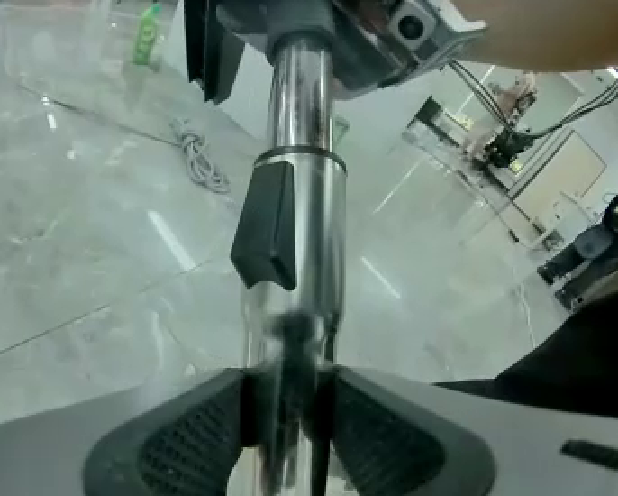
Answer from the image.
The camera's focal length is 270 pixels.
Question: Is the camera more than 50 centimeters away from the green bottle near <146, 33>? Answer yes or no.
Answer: Yes.

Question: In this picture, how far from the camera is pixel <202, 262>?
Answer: It's about 45.0 centimeters away.

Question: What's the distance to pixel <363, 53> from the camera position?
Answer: The camera is 17.9 centimeters from pixel <363, 53>.

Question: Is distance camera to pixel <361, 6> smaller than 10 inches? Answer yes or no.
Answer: Yes.

